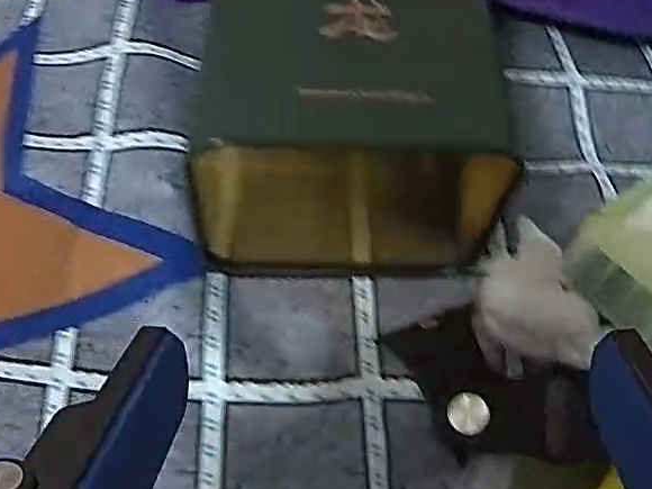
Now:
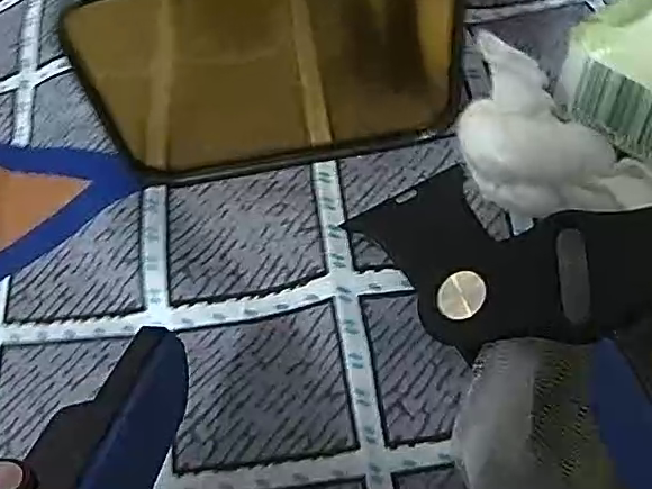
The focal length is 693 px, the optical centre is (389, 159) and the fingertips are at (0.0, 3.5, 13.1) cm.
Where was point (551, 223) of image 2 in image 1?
[546, 371]
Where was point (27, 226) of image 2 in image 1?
[97, 284]
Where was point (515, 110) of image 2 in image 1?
[531, 280]
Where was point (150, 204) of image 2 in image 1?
[212, 288]
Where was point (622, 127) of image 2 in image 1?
[609, 304]
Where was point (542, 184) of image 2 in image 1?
[541, 339]
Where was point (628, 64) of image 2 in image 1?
[624, 257]
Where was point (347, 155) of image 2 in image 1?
[382, 276]
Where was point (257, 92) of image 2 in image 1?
[313, 207]
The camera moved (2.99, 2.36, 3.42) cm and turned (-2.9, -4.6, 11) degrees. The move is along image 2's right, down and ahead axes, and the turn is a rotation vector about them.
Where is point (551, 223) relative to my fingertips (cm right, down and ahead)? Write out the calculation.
In image 1: (546, 371)
Lens distortion: too large to triangulate
Depth by eye: about 13.1 cm
Right of the camera = (x - centre x) * depth / focal length = (551 - 389) * 13.1 / 693 = 3.1 cm
Down from the camera = (y - centre y) * depth / focal length = (223 - 159) * 13.1 / 693 = 1.2 cm
Offset = (right, down, depth) - fingertips = (3.1, 1.2, 13.1) - (0.0, 3.5, 13.1) = (3.1, -2.3, 0.0) cm
If I closed now, would that point be between the fingertips? no
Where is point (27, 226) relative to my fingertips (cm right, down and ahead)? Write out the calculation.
In image 1: (97, 284)
Lens distortion: too large to triangulate
Depth by eye: about 15.6 cm
Right of the camera: about -9.0 cm
Down from the camera: about 1.7 cm
Offset = (right, down, depth) - fingertips = (-9.0, 1.7, 15.6) - (0.0, 3.5, 13.1) = (-9.0, -1.8, 2.5) cm
If I closed now, would that point be between the fingertips? no
